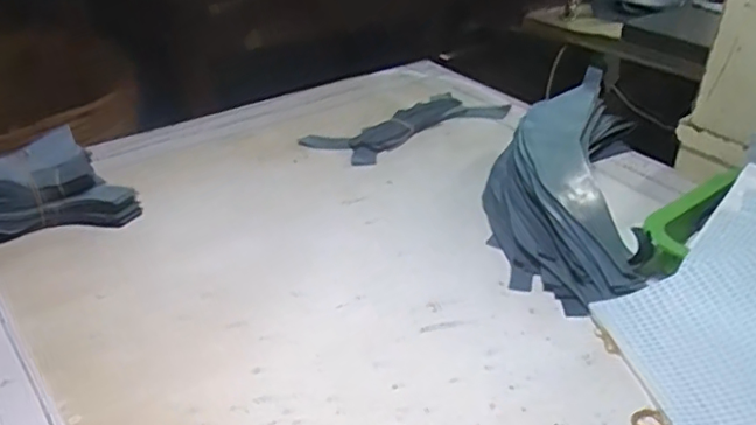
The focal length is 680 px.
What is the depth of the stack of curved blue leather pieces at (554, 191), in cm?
70.1
